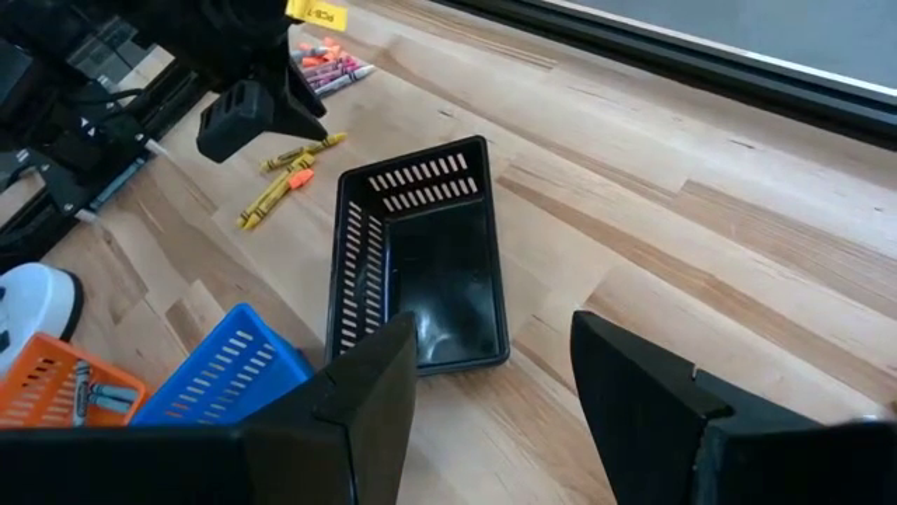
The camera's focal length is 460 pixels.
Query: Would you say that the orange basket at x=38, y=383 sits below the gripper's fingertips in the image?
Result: Yes
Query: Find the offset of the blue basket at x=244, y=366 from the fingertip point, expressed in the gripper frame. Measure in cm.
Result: 16.7 centimetres to the left, 14.0 centimetres down and 18.4 centimetres forward
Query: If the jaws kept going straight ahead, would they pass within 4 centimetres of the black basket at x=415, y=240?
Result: No
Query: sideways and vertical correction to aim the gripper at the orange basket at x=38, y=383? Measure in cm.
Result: 35.4 centimetres to the left and 17.5 centimetres down
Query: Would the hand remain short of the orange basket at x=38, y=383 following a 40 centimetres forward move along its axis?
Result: No
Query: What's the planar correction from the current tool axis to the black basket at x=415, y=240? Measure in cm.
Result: 4.3 centimetres to the left and 6.0 centimetres down
